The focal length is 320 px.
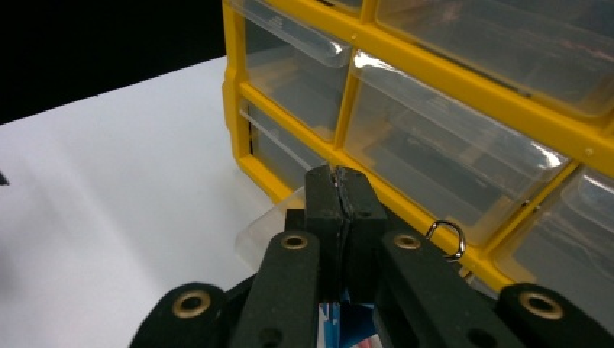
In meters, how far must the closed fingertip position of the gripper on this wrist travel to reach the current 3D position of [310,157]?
0.15

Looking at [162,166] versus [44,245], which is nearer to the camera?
[44,245]

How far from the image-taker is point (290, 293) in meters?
0.06

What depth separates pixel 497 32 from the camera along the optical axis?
132 mm

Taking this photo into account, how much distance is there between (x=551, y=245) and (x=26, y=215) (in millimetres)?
433

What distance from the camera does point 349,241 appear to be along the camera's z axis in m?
0.08

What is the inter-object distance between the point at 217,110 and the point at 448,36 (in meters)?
0.37

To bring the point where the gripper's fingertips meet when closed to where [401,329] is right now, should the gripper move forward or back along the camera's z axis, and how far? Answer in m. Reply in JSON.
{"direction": "back", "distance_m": 0.042}

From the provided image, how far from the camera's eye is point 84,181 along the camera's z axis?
349 mm

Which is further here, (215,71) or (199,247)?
(215,71)

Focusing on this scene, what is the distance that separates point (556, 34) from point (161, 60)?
624mm

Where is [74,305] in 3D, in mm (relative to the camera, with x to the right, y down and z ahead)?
(-194, 110, 261)

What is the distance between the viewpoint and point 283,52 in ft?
0.78

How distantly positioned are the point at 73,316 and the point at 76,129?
0.828ft

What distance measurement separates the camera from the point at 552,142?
129 millimetres

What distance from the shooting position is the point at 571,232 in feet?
0.47

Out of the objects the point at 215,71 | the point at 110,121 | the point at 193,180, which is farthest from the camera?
the point at 215,71

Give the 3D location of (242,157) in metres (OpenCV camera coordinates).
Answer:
(-0.074, -0.019, 0.364)

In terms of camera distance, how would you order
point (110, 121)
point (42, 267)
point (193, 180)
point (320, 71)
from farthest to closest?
1. point (110, 121)
2. point (193, 180)
3. point (42, 267)
4. point (320, 71)

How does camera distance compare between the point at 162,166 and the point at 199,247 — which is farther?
the point at 162,166

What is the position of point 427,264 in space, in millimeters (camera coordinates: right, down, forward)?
(25, 19, 65)

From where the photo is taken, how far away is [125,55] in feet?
1.85

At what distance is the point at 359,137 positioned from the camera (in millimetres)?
220

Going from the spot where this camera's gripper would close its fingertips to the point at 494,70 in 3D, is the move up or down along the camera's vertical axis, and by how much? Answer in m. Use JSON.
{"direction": "up", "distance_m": 0.052}

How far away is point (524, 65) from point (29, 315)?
0.37 meters

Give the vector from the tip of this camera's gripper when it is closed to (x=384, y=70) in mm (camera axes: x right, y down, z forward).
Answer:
(34, -63, 59)

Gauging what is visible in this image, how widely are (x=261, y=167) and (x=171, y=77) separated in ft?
0.89
